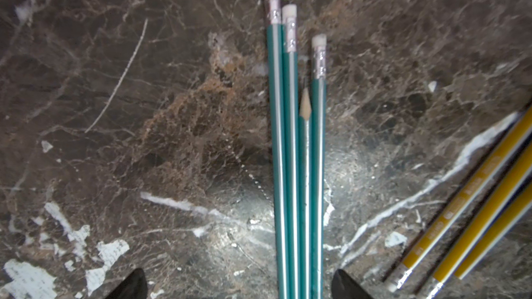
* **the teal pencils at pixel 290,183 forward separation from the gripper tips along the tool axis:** 45mm
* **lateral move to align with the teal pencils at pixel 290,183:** right 31mm
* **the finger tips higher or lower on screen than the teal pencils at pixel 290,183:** lower
